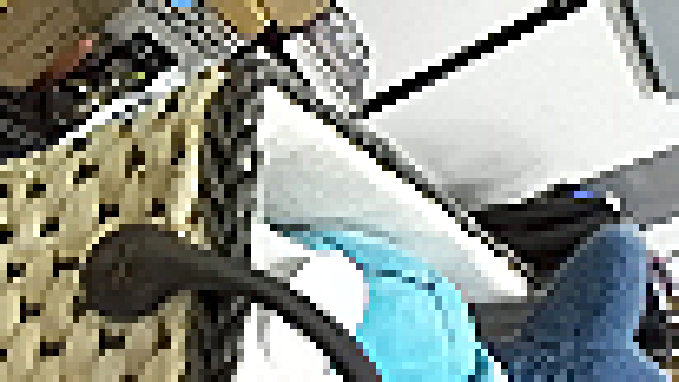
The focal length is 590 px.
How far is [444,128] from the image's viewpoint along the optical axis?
5.941 feet

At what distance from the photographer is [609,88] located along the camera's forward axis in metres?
1.791

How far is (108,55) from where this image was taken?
107.8 centimetres

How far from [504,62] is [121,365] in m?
1.630

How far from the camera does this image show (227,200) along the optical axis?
0.175 m

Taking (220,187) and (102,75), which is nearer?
(220,187)

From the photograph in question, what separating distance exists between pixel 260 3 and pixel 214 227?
901 millimetres

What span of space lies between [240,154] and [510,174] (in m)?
1.957

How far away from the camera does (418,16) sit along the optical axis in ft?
4.720

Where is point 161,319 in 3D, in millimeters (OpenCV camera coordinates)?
(-46, 33, 148)

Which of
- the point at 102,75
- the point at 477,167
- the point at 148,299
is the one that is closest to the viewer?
the point at 148,299

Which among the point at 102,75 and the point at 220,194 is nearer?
the point at 220,194

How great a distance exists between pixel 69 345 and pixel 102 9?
0.882 metres

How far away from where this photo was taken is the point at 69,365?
15.6 centimetres

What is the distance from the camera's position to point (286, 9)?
3.275 feet

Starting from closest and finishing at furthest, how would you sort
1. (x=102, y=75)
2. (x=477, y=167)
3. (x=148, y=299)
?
(x=148, y=299), (x=102, y=75), (x=477, y=167)

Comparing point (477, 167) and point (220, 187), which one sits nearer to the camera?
point (220, 187)

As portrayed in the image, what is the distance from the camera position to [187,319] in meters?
0.146

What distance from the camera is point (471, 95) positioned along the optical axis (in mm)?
1723

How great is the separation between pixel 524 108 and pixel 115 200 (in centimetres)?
175.5

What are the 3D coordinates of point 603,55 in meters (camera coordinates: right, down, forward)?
(0.702, -0.363, 1.680)

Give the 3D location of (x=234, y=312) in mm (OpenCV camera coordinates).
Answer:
(-28, 32, 154)

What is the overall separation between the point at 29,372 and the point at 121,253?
0.183ft
